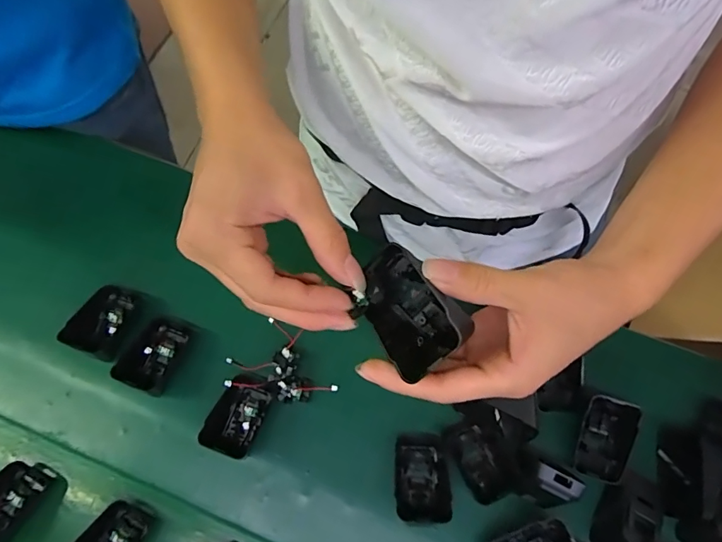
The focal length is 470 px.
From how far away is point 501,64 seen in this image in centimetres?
23.9

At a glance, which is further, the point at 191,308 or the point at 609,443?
the point at 191,308

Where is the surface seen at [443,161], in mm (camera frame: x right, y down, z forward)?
(54, -71, 304)

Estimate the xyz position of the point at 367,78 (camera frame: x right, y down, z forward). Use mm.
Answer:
(4, -115, 281)

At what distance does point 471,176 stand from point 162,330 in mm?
318

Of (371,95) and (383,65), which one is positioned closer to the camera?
(383,65)

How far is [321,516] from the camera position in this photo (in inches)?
15.65

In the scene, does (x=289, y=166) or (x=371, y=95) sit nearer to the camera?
(x=289, y=166)

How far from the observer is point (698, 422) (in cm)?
43.5

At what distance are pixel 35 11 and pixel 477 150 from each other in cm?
42.9

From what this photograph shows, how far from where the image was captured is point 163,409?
0.432 meters

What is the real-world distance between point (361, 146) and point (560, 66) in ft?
0.466

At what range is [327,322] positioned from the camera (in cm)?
25.8

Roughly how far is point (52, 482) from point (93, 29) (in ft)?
1.411

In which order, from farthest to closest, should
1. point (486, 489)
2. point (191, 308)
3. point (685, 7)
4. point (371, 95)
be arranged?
point (191, 308)
point (486, 489)
point (371, 95)
point (685, 7)

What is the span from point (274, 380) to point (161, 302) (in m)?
0.140

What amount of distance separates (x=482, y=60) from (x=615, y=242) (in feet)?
0.423

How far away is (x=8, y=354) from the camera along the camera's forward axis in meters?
0.454

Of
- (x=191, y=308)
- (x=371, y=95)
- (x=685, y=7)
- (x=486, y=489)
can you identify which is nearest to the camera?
(x=685, y=7)

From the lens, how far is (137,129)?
0.581 m

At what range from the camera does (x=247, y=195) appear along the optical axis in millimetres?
233

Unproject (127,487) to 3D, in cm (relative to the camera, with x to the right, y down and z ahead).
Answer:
(-20.2, 18.7, 40.7)

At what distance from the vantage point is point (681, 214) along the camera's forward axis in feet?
0.838
